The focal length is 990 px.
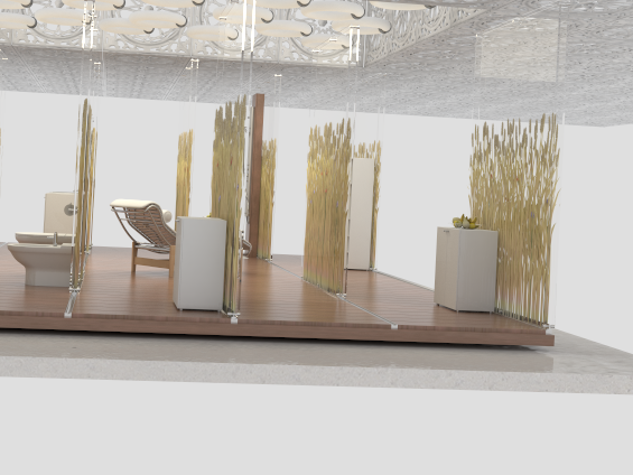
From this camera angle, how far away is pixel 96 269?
11058 mm

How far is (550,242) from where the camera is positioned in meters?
8.13

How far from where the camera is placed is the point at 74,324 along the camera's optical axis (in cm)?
727

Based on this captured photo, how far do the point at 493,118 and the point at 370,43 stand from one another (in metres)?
5.03

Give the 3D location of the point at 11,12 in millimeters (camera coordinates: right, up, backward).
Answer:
(-4160, 3067, -13145)

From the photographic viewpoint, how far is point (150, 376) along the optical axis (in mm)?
6488

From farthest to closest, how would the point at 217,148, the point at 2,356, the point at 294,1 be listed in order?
the point at 294,1 > the point at 217,148 > the point at 2,356

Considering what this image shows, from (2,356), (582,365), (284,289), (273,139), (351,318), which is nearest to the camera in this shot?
(2,356)

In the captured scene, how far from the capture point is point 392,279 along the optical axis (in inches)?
475

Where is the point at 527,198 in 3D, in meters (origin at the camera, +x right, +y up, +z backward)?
(1.74, 0.33, -8.45)

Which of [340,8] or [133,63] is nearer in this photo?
[340,8]

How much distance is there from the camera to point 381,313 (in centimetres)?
854

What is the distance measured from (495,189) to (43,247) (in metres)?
4.15

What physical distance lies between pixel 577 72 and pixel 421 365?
7.87 meters

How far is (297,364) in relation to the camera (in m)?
6.71

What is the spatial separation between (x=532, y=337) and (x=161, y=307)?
2930 millimetres

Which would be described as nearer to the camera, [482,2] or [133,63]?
[482,2]

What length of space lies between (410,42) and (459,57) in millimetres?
934

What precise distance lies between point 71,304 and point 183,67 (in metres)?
7.68

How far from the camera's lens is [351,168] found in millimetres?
9495

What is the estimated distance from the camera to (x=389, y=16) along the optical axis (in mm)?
13000

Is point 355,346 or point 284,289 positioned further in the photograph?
point 284,289

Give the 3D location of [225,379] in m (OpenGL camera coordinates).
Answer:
(-0.60, -0.93, -6.59)
